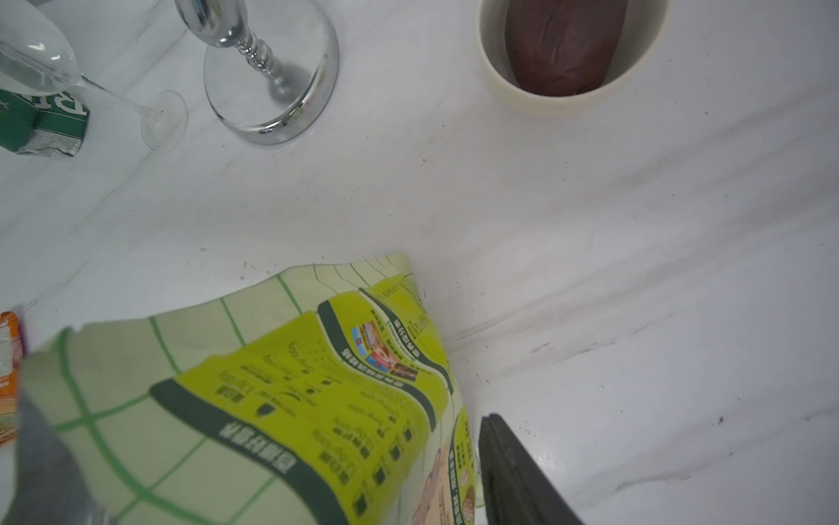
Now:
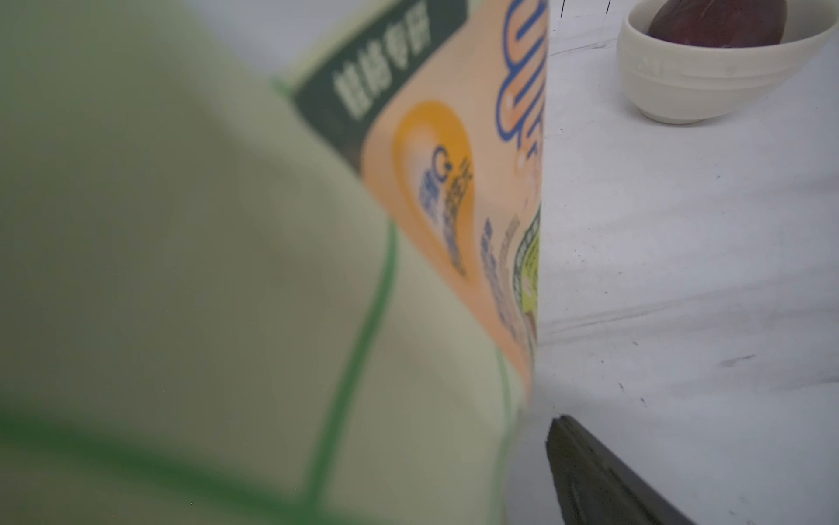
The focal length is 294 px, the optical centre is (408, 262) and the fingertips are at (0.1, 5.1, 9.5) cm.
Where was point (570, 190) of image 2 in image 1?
[451, 214]
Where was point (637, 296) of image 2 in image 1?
[491, 311]
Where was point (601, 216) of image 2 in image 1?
[472, 240]
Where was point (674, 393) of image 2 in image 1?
[504, 374]
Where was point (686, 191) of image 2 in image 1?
[535, 202]
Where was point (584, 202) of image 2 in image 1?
[461, 226]
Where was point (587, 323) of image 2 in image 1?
[461, 337]
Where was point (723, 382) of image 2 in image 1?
[530, 362]
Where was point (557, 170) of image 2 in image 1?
[440, 189]
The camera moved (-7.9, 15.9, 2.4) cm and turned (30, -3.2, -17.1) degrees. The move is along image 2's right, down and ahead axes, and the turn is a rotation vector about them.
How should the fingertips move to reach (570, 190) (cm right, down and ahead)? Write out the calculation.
Match in image 1: (451, 214)
Lens distortion: small
Corrected for the turn = (451, 214) rotated by (-30, 3.2, 17.1) degrees = (460, 391)
Parallax in y = 391 − 190 = 201 px
Pixels from centre = 391 − 262 = 129 px
Depth = (focal length × move down − pixels from centre × move ahead) ÷ parallax = (294 × 15.9 − 129 × 2.4) ÷ 201 = (4674.6 − 309.6) ÷ 201 = 4365 ÷ 201 = 21.7 cm
Right of the camera ≈ 12.1 cm
Down from the camera ≈ -5.0 cm
From the fingertips = (right, down, depth) − fingertips = (12.1, -5.0, 21.7) − (0.1, 5.1, 9.5) = (12.0, -10.1, 12.2) cm
Would the fingertips close on that exact spot? no
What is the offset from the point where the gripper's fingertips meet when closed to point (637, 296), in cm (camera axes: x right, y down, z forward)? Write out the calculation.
Match in image 1: (491, 311)
Lens distortion: small
Corrected for the turn = (491, 311) rotated by (-30, 3.2, 17.1) degrees = (485, 542)
Parallax in y = 542 − 296 = 246 px
Pixels from centre = 542 − 262 = 280 px
Depth = (focal length × move down − pixels from centre × move ahead) ÷ parallax = (294 × 15.9 − 280 × 2.4) ÷ 246 = (4674.6 − 672) ÷ 246 = 4002.6 ÷ 246 = 16.3 cm
Right of the camera = (x − centre x) × depth ÷ focal length = (637 − 408) × 16.3 ÷ 294 = 12.7 cm
Down from the camera = (y − centre y) × depth ÷ focal length = (296 − 262) × 16.3 ÷ 294 = 1.9 cm
From the fingertips = (right, down, depth) − fingertips = (12.7, 1.9, 16.3) − (0.1, 5.1, 9.5) = (12.6, -3.2, 6.8) cm
Would the fingertips close on that exact spot? no
